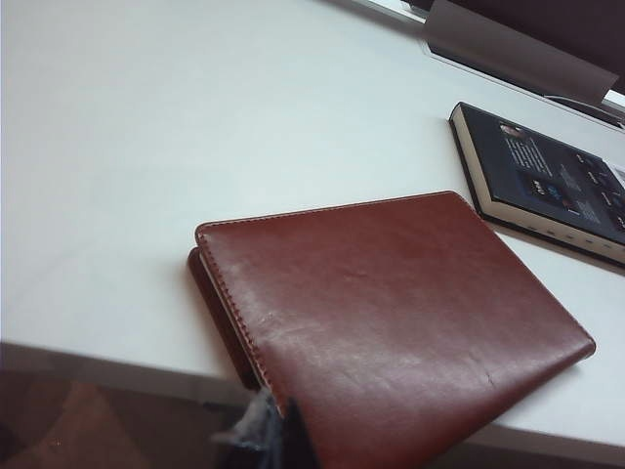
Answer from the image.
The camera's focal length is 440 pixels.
Next: the spot at (483, 48) or the spot at (551, 345), which is closer to the camera?

The spot at (551, 345).

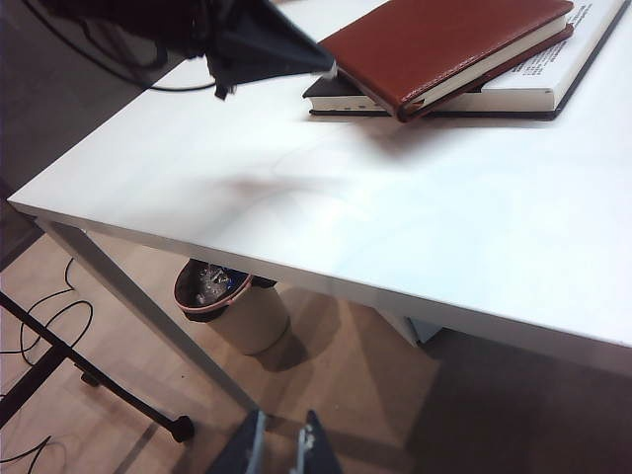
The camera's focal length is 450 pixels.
Next: the spot at (495, 423) or the waste bin near (222, 297), which is closer to the camera?

The spot at (495, 423).

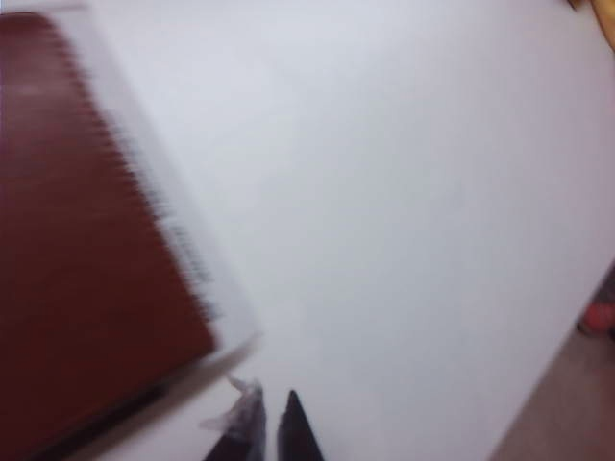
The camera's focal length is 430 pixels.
Next: the spot at (440, 327) or the red book near (87, 231), which is closer to the camera?

The red book near (87, 231).

